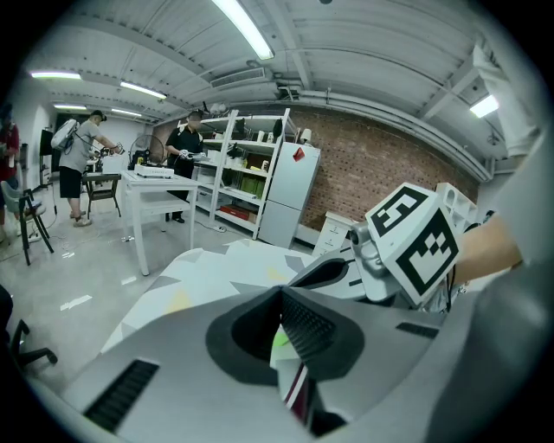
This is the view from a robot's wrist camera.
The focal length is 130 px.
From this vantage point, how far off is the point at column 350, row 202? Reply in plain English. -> Looking through the camera, the point at column 350, row 202 is about 2.019 m away.
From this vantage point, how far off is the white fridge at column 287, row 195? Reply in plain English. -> Looking through the camera, the white fridge at column 287, row 195 is about 1.755 m away.
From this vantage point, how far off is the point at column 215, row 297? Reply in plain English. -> Looking through the camera, the point at column 215, row 297 is about 0.208 m away.
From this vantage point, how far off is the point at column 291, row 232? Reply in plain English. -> Looking through the camera, the point at column 291, row 232 is about 1.843 m away.
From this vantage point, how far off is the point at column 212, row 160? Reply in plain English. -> Looking through the camera, the point at column 212, row 160 is about 2.116 m away.
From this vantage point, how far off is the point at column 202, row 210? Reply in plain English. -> Looking through the camera, the point at column 202, row 210 is about 2.591 m away.
